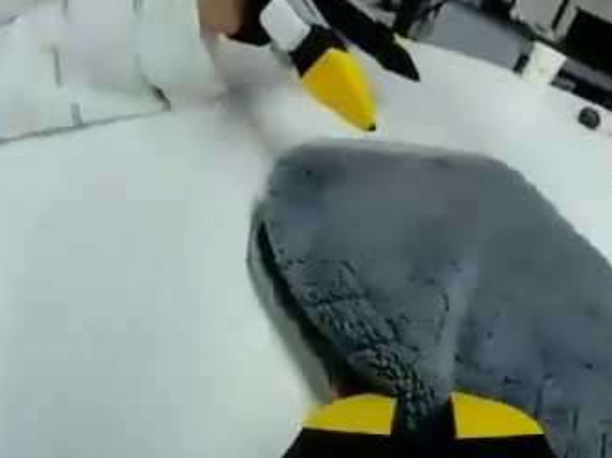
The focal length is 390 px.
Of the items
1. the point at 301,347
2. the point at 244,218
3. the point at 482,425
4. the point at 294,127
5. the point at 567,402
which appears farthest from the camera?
the point at 294,127

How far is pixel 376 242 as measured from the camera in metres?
0.16

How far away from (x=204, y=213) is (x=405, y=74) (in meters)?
0.23

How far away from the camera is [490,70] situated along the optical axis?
2.020 ft

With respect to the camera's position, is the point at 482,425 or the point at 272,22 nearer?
the point at 482,425

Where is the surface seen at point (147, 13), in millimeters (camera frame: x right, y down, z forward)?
(-128, -152, 240)

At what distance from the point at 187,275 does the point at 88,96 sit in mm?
176

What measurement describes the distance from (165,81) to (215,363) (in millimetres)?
215

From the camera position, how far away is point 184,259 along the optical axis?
170mm

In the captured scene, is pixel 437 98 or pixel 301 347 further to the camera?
pixel 437 98

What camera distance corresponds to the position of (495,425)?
7.8 cm

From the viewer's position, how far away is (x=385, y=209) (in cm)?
18.0

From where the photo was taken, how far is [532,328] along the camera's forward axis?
0.13 m

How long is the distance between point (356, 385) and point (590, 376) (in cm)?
9.2

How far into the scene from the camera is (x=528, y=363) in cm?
12.0

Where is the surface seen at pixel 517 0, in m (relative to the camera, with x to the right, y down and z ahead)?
(2.357, -2.778, 3.534)

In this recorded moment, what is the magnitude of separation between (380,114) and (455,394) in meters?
0.28

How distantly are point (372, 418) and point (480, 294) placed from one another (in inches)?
3.23

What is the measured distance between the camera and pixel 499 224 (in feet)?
0.60

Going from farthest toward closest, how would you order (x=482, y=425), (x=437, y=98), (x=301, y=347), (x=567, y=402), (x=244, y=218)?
(x=437, y=98) > (x=244, y=218) > (x=301, y=347) > (x=567, y=402) > (x=482, y=425)

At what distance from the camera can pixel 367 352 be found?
4.85 inches

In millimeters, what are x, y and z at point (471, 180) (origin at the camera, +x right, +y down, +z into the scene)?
(96, -28, 209)

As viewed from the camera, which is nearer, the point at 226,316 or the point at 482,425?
the point at 482,425
